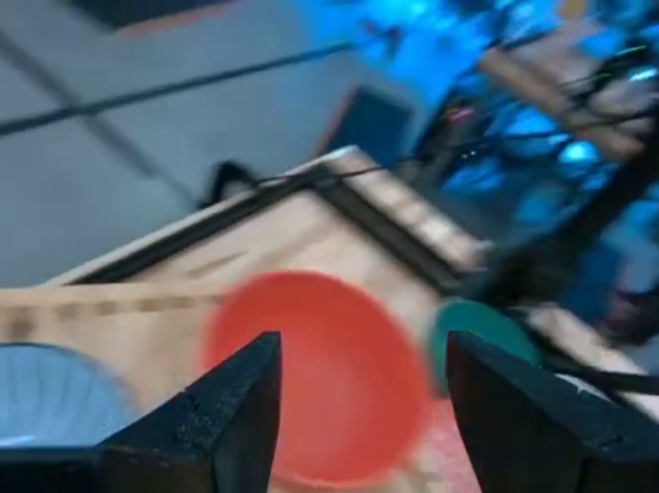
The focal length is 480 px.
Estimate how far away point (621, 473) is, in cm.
5.3
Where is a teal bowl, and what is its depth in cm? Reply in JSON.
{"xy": [467, 316], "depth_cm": 68.2}
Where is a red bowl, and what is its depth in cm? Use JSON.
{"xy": [355, 383], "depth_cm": 35.7}
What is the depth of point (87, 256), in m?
1.54
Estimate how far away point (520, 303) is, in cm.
67.2
